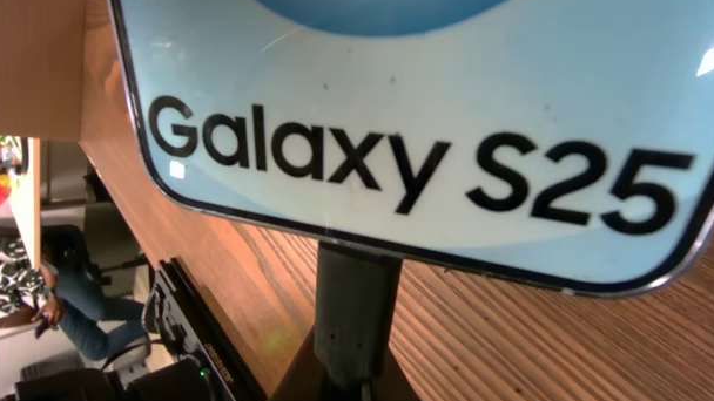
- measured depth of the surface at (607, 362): 16 cm
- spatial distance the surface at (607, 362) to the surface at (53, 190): 223 cm
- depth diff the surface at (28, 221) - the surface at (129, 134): 112 cm
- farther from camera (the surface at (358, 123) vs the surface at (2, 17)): the surface at (2, 17)
